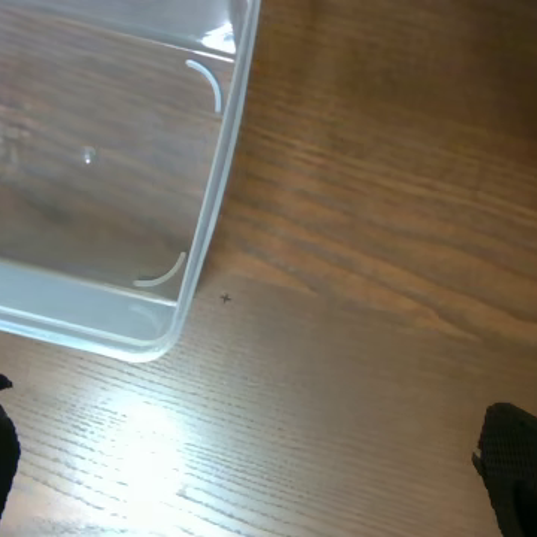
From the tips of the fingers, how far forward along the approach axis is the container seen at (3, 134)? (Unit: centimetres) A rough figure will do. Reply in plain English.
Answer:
Measured along the approach axis, the fingertips are short of the container seen at (3, 134) by 25 cm.
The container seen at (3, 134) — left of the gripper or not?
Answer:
yes
